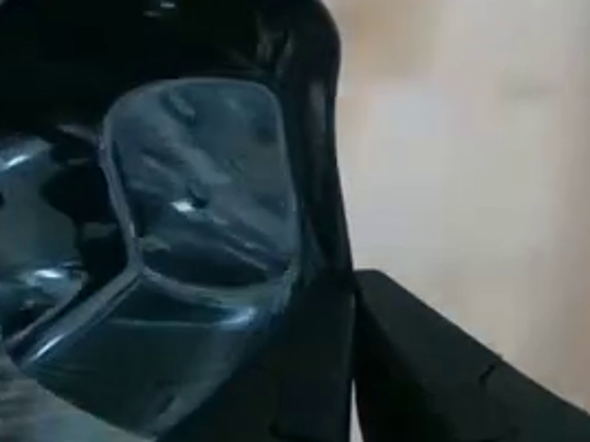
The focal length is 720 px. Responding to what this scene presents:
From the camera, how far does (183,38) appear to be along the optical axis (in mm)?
104

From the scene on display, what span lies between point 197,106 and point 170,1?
1.6 centimetres

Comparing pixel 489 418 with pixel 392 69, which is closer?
pixel 489 418

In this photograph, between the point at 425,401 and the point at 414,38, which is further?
the point at 414,38

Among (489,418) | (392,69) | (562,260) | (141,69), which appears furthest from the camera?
(392,69)

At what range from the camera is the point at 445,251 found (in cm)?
29.7

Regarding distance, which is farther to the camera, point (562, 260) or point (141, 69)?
point (562, 260)

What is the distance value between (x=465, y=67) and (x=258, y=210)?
0.757 ft

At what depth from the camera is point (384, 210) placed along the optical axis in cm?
31.0

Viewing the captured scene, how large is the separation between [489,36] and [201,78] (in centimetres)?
24.1

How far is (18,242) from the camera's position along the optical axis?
117mm

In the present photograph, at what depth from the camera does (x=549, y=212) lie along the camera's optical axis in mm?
287

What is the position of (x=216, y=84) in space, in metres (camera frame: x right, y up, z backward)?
(-0.012, 0.021, -0.106)

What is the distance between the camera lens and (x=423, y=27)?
32.8cm

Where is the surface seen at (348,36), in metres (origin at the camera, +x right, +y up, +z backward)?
(0.026, 0.089, -0.340)

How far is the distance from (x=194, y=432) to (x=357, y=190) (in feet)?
0.853

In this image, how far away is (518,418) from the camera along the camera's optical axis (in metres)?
0.064

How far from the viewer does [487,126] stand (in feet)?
1.002

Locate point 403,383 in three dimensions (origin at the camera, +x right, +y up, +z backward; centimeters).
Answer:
(1.1, -1.7, -7.6)

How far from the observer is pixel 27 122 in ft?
0.365

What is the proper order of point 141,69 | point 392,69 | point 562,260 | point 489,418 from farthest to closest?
1. point 392,69
2. point 562,260
3. point 141,69
4. point 489,418

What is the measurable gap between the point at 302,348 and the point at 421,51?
26.9cm
